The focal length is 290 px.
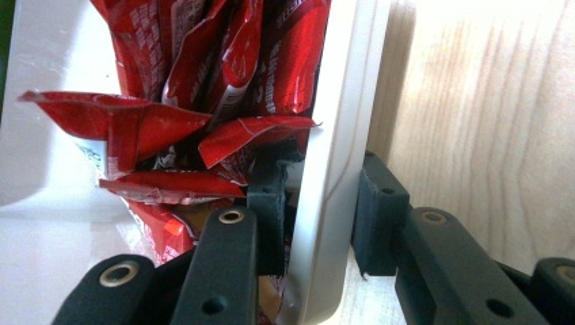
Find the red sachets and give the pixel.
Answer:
(204,61)

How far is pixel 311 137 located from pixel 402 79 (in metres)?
0.059

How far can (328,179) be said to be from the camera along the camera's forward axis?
0.079 m

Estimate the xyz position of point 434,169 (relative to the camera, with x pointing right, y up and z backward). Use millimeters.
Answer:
(53, -3, -105)

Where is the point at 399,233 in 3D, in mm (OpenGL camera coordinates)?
(28, -18, -74)

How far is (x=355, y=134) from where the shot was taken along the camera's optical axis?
0.082m

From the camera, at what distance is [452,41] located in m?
0.102

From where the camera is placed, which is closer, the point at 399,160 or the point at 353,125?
the point at 353,125

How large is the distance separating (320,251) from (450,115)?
0.067 metres

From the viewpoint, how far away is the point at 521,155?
0.086 meters

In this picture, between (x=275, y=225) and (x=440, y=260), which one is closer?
(x=440, y=260)

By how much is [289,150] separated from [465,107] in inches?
2.42

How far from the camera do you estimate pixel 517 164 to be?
3.43 inches

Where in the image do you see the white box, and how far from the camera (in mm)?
(332,136), 78 mm

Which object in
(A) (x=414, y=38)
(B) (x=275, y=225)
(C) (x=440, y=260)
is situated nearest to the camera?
(C) (x=440, y=260)

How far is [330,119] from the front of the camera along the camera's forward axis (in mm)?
78

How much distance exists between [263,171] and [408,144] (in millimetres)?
61

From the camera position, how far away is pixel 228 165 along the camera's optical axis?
91 mm

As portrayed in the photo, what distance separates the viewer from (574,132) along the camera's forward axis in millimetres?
77
